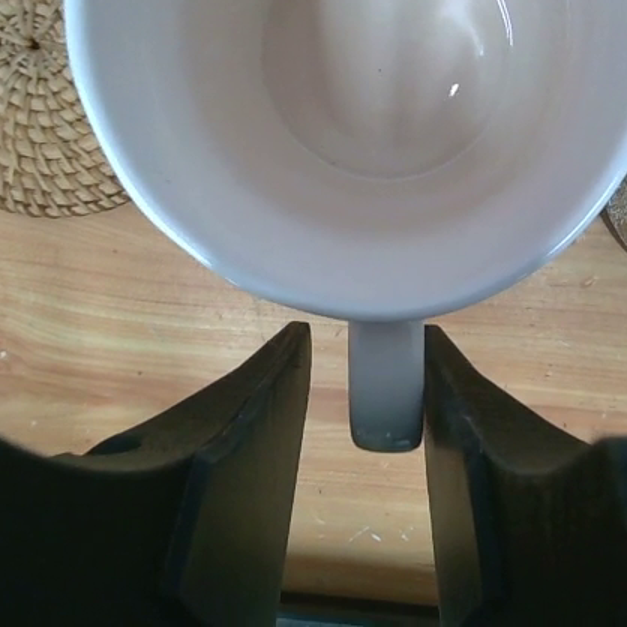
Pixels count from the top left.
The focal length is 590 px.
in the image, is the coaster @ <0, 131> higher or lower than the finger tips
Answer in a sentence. In the image, the coaster @ <0, 131> appears higher than the finger tips.
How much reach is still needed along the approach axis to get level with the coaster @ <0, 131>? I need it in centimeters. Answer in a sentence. In the pointing direction, the distance still to close between the jaws and the coaster @ <0, 131> is 6.6 cm.
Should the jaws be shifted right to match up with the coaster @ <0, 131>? no
